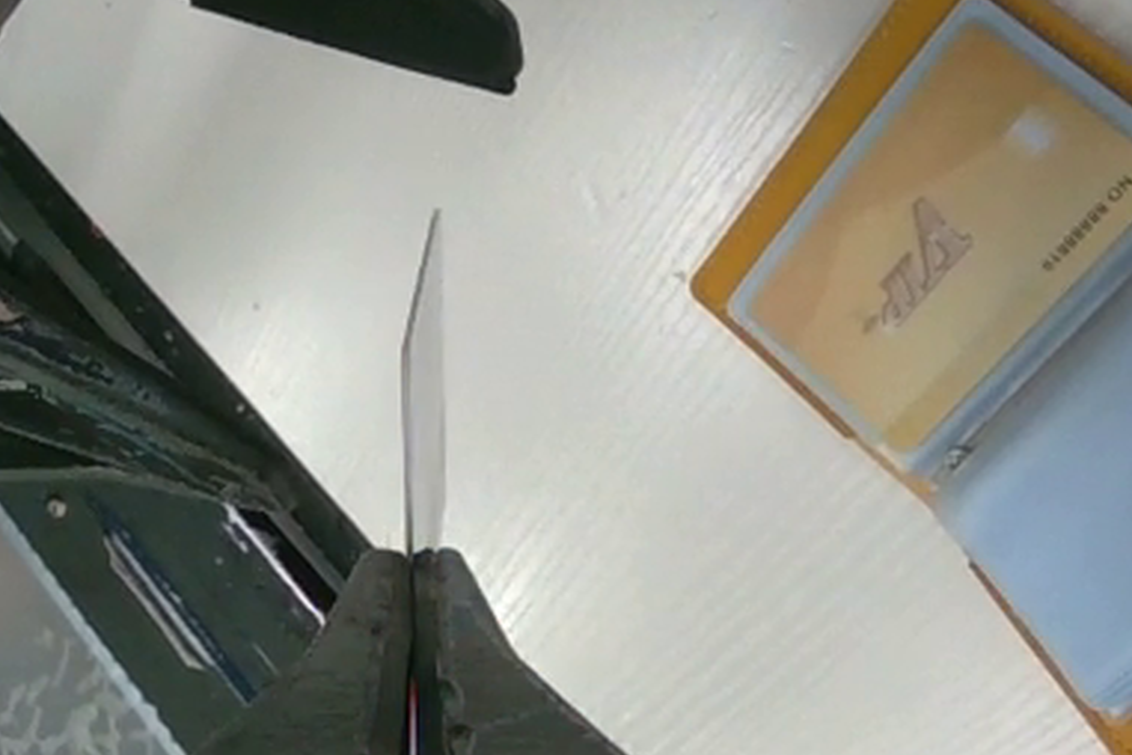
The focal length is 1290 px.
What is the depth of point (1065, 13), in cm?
27.0
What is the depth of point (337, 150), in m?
0.412
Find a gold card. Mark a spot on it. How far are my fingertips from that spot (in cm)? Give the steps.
Where the fingertips would meet: at (410, 571), depth ≈ 15.0 cm
Gold card: at (984, 191), depth ≈ 28.1 cm
Forward = object depth − fingertip depth = 28.1 − 15.0 = 13.1 cm
Right of the fingertips ≈ 12.5 cm
Down from the fingertips ≈ -6.8 cm
Total distance = √(forward² + right² + down²) = √(13.1² + 12.5² + (-6.8)²) = 19.3 cm
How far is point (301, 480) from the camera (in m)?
0.457
